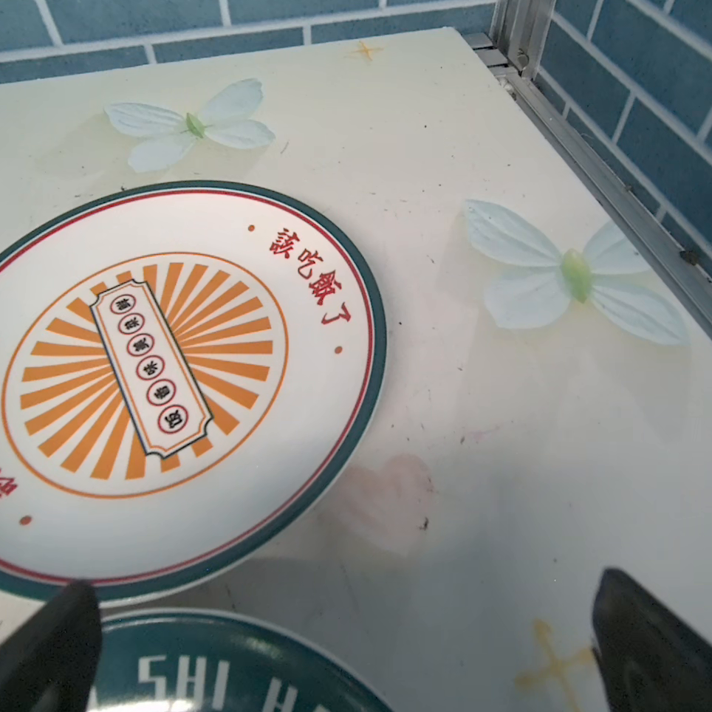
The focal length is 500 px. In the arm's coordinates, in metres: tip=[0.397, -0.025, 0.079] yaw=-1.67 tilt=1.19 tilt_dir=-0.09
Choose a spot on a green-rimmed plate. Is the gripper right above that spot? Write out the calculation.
Green-rimmed plate: pixel (141, 394)
Going straight down, the gripper lands at: (338, 653)
Offset right in the picture: about -0.078 m
Offset up in the picture: about 0.086 m
Picture right, in the arm's axes = (cos(yaw), sin(yaw)) = (cos(-1.67), sin(-1.67)) = (-0.099, -0.995)
Picture up, in the arm's axes = (-sin(yaw), cos(yaw)) = (0.995, -0.099)
Move = offset right * picture right + offset up * picture up = -0.078 * (-0.099, -0.995) + 0.086 * (0.995, -0.099) = (0.093, 0.069) m
Goal = tip + move = (0.397, -0.025) + (0.093, 0.069) = (0.490, 0.044) m
Distance to move = sqrt(0.093^2 + 0.069^2) = 0.116 m
Lined up (within 0.02 m)? 0.116 >= 0.02, so no
